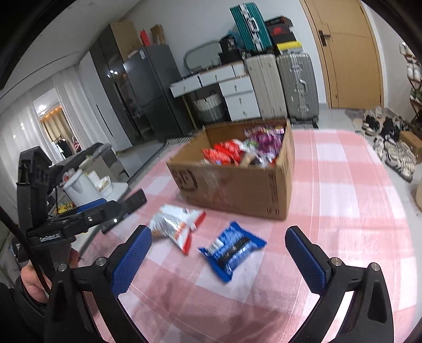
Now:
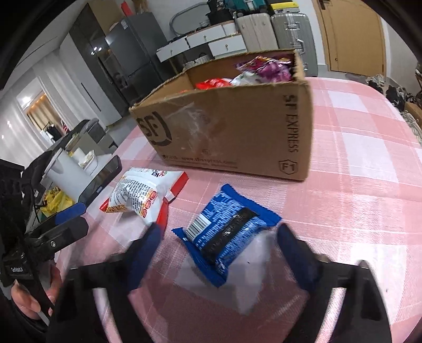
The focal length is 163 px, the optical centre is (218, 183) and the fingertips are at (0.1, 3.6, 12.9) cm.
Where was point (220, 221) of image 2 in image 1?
[229, 244]
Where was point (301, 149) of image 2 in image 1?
[280, 203]
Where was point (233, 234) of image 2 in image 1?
[236, 251]
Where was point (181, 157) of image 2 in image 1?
[201, 200]
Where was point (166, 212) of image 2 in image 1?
[191, 237]
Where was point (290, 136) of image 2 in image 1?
[273, 195]
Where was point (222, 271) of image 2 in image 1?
[229, 273]
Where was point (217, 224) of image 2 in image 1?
[228, 245]
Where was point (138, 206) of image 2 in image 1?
[172, 232]
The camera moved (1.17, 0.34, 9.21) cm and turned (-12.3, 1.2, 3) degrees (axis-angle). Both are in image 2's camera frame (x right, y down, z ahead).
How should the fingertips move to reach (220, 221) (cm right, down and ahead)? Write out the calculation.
Same point in image 1: (229, 244)
Lens distortion: too large to triangulate
Estimated depth: about 12.6 cm
Right of the camera: about 0.1 cm
Down from the camera: about 3.1 cm
Offset = (right, down, depth) - fingertips = (0.1, 3.1, 12.6) - (0.1, 3.6, 12.9) = (0.0, -0.5, -0.3) cm
Is that point where the fingertips would close? yes
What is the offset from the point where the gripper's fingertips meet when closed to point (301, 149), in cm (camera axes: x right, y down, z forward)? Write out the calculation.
Same point in image 1: (280, 203)
Lens distortion: too large to triangulate
Estimated depth: about 11.8 cm
Right of the camera: about 6.7 cm
Down from the camera: about -2.7 cm
Offset = (right, down, depth) - fingertips = (6.7, -2.7, 11.8) - (0.1, 3.6, 12.9) = (6.6, -6.3, -1.1) cm
Is that point where the fingertips would close? no
